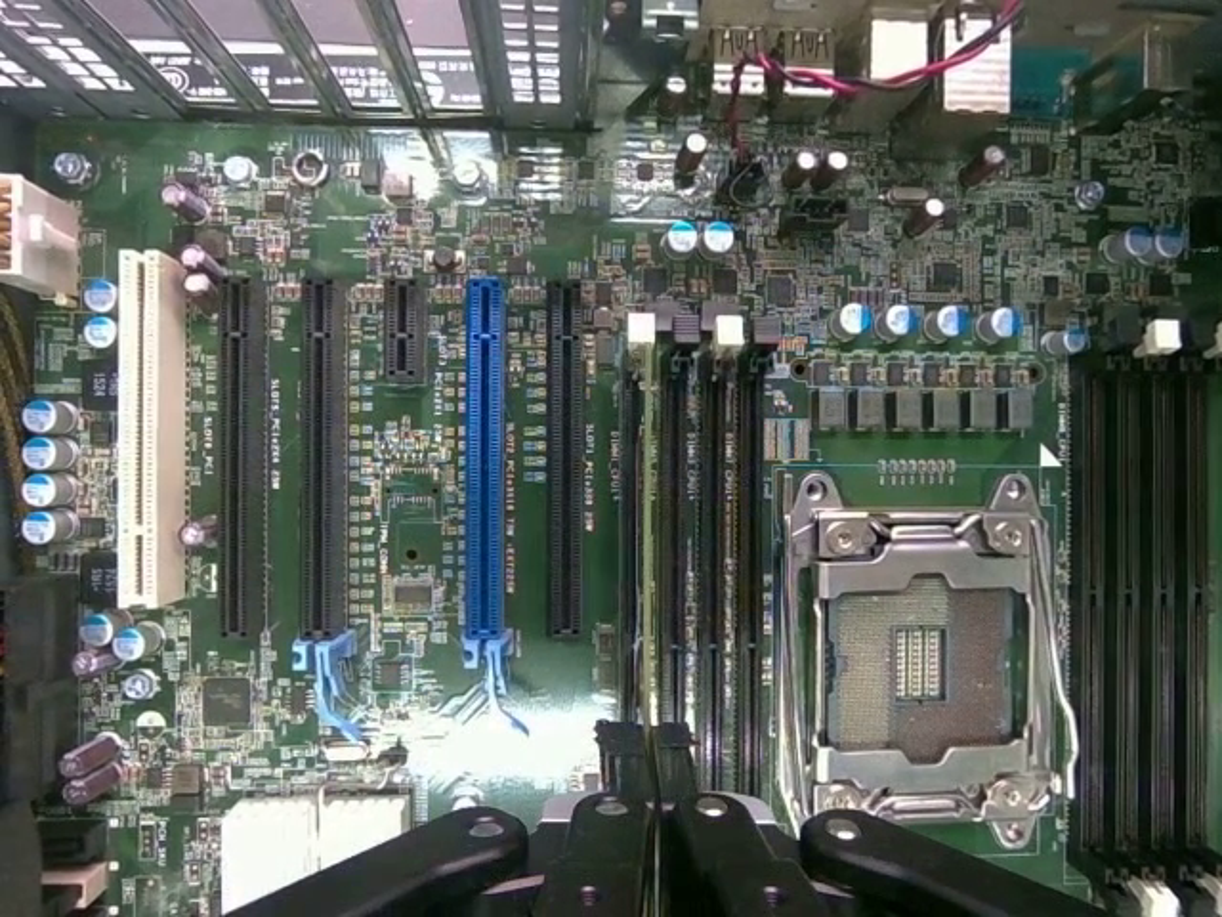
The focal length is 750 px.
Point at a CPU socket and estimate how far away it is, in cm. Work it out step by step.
Location: (919, 677)
Endpoints: (924, 819), (927, 510)
Span in the image = √((927 - 924)² + (819 - 510)²) = 309 px
Real span ≈ 8.3 cm
Distance = focal length · real span / span in the image = 750 · 8.3 / 309 = 20.1 cm
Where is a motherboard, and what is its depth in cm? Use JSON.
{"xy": [434, 467], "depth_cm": 19.7}
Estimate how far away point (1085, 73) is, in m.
0.200
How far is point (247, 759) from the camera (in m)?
0.194
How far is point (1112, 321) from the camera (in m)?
0.198
